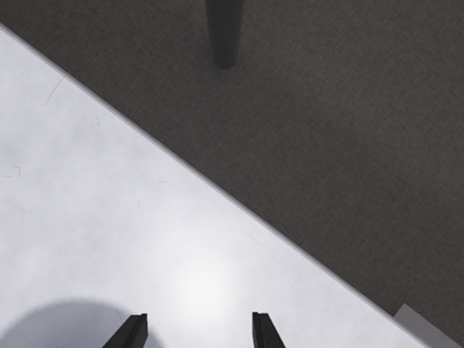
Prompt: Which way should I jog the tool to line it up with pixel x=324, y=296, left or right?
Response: right

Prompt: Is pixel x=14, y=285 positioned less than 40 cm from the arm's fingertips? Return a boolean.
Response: true

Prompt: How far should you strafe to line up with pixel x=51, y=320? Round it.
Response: left: 12 cm

